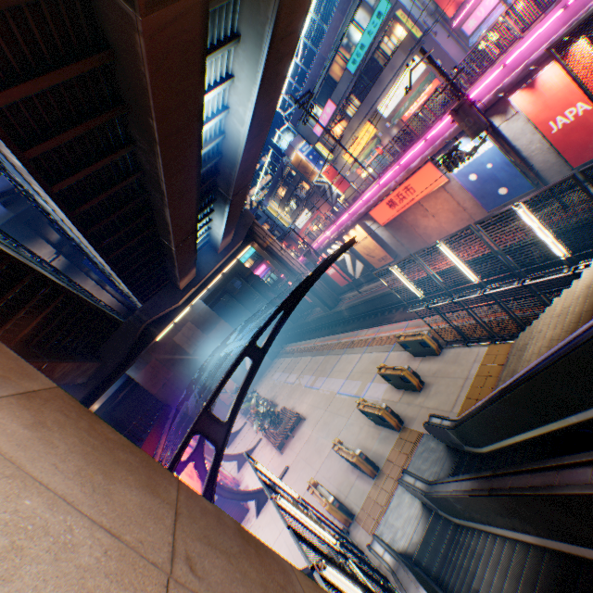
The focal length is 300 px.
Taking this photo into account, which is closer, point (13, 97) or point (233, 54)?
point (13, 97)

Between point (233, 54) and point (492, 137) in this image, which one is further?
point (492, 137)

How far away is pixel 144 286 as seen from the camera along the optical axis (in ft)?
80.4

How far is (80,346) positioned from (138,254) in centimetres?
915

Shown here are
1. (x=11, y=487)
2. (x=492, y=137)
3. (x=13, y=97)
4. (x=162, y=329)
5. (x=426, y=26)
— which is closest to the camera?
(x=11, y=487)

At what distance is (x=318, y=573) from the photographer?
4246mm

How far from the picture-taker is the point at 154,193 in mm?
13742

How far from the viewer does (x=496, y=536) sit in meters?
5.93

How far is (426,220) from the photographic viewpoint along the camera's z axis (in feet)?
69.4

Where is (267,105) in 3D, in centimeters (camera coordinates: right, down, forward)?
(-143, -935, 1449)

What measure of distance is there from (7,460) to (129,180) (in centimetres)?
1332

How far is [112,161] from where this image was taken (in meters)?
10.8

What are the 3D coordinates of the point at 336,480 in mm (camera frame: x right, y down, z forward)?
(1787, 8156, 13148)

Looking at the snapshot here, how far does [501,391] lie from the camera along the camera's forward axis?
6094 mm

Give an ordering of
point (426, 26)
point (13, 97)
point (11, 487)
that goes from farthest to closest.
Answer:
point (426, 26) → point (13, 97) → point (11, 487)

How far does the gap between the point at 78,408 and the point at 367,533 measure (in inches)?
434

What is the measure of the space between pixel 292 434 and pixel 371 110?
98.0 ft

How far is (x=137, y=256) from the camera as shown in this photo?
65.0 feet

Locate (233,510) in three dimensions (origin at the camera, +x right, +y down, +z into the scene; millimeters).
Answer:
(-3596, 12332, 17047)

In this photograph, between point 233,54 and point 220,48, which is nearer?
point 220,48

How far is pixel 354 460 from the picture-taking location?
37.0ft

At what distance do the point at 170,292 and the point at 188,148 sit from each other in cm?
2009

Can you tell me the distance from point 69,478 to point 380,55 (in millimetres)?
32901
